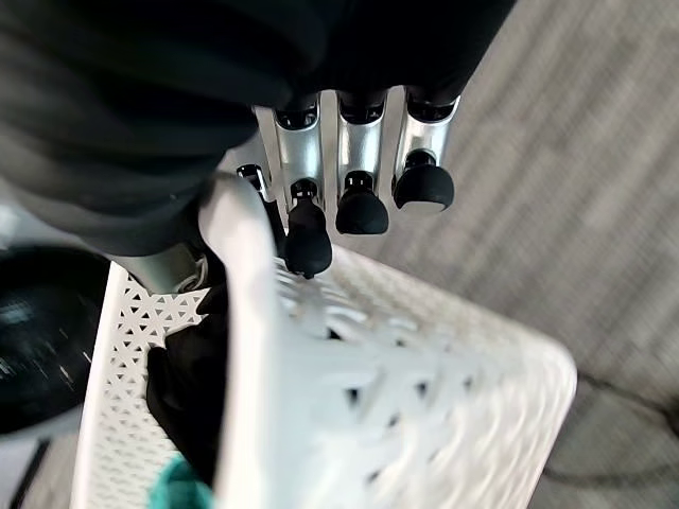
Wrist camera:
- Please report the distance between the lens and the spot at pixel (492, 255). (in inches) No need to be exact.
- 26 in
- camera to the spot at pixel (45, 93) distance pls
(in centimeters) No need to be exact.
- 4 cm
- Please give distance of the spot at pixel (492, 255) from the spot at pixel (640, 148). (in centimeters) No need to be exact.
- 28 cm
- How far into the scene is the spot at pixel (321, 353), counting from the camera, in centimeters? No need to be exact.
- 14 cm
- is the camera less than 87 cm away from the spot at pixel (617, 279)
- yes
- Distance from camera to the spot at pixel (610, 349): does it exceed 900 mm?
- no
